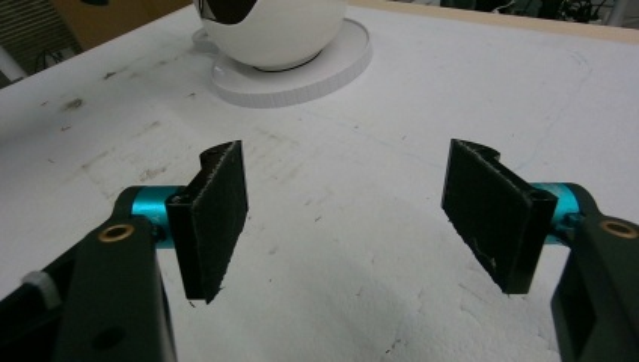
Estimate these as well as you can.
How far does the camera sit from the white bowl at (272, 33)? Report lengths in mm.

The white bowl at (272, 33) sits about 258 millimeters away.

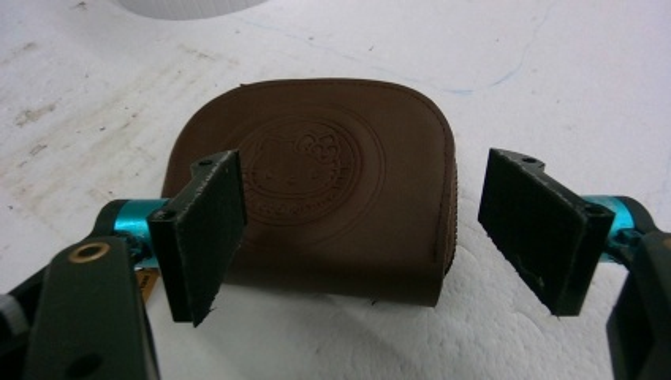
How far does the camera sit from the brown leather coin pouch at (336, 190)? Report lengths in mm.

The brown leather coin pouch at (336, 190) sits about 118 millimeters away.

